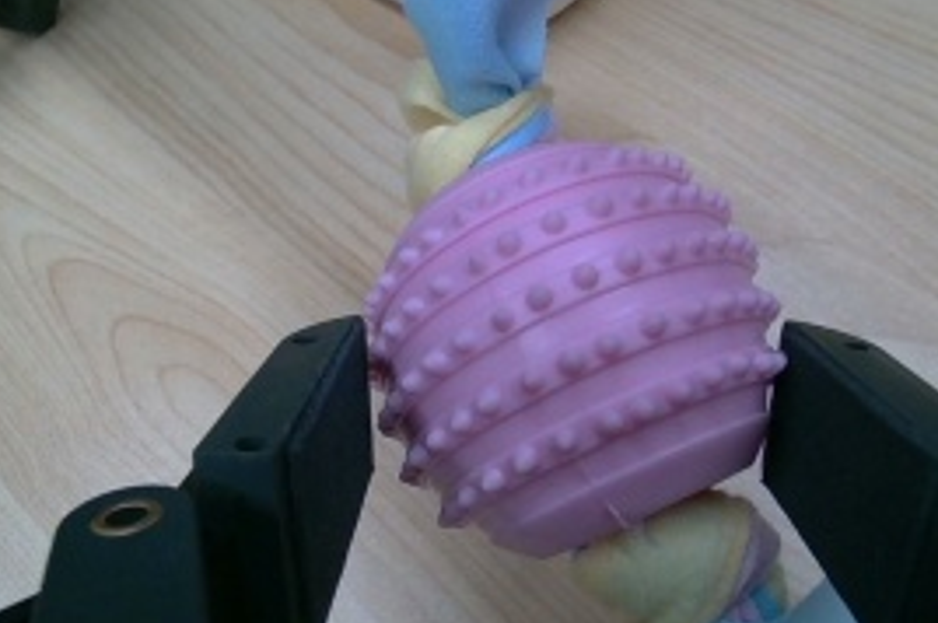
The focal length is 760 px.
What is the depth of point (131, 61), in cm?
23.8
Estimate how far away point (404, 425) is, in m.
0.100
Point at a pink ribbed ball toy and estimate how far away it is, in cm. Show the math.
Location: (568, 313)
Edges: (494, 161), (642, 516)
Size in the image = √((642 - 494)² + (516 - 161)²) = 385 px
Actual size ≈ 4.7 cm
Distance = focal length · actual size / size in the image = 760 · 4.7 / 385 = 9.3 cm
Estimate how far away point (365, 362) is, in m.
0.107
